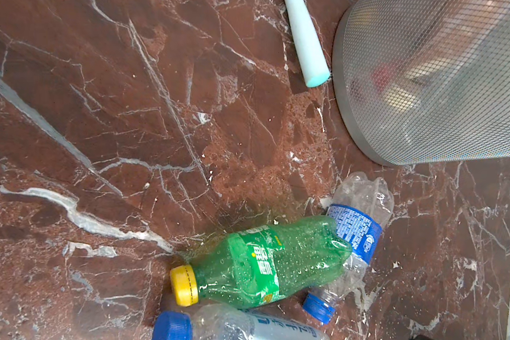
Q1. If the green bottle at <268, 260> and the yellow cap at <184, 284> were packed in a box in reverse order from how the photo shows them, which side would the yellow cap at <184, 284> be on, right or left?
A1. right

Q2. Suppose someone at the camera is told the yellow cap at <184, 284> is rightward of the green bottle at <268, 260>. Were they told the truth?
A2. no

